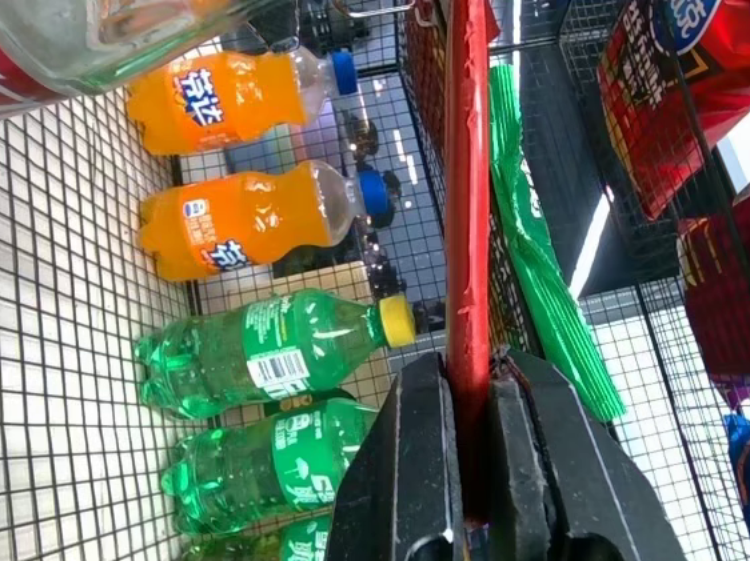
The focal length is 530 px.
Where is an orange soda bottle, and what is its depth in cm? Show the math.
Position in the image: (214, 100)
Edges: (130, 117), (355, 72)
Size in pixels = √((355 - 130)² + (117 - 72)²) = 229 px
Actual size ≈ 15.8 cm
Distance = focal length · actual size / size in pixels = 530 · 15.8 / 229 = 36.6 cm
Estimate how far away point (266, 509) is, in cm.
29.5
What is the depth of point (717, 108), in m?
0.285
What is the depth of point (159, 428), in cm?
30.9
